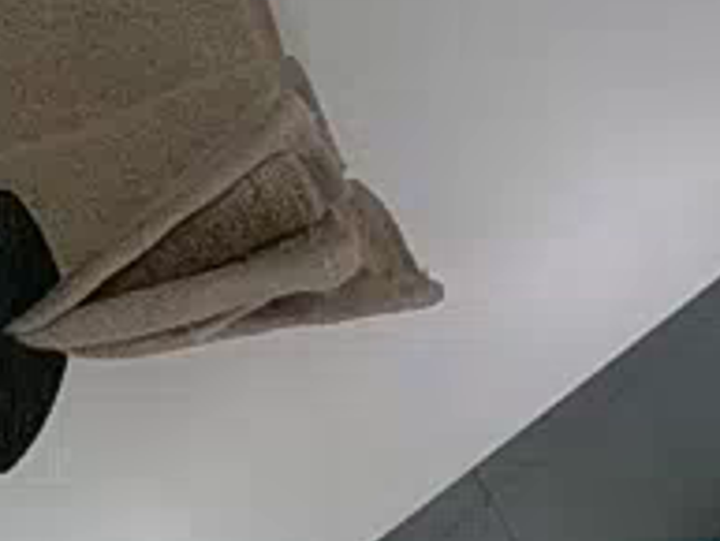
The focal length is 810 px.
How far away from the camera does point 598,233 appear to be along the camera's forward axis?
0.452 meters

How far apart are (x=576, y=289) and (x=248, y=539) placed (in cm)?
22.3

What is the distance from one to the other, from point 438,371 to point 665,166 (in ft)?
0.564

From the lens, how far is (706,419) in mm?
1767

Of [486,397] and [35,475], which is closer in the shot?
[35,475]

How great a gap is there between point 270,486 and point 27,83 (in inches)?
8.63

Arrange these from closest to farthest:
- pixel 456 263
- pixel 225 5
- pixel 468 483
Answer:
pixel 225 5 → pixel 456 263 → pixel 468 483

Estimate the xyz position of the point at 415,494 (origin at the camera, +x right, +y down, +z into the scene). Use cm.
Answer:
(3.1, 12.4, 44.2)

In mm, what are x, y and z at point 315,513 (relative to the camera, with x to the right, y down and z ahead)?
(-24, 127, 417)

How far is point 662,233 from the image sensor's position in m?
0.470

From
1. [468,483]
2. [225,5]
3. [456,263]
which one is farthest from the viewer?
[468,483]

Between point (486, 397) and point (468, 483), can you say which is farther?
point (468, 483)

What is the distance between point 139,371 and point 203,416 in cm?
3.8

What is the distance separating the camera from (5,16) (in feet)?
0.964

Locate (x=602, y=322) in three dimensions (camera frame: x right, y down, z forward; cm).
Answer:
(13.9, 3.1, 46.9)

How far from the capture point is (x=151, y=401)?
1.195 ft

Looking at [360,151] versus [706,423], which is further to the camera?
[706,423]

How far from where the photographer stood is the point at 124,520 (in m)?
0.372

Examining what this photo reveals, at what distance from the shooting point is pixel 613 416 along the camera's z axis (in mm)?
1636

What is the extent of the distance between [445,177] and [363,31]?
0.266ft

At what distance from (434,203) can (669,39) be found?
0.518ft

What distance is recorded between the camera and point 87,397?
35.1 centimetres

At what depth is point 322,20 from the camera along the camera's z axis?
1.158 ft
